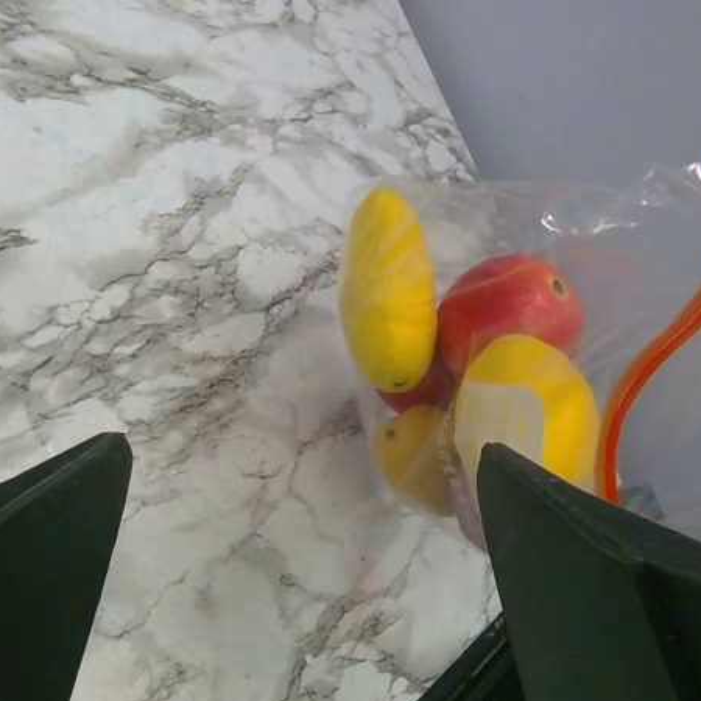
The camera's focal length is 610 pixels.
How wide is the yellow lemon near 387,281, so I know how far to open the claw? 0.05 m.
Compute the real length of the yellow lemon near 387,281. 0.12 m.
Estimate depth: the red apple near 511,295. 0.33 m.
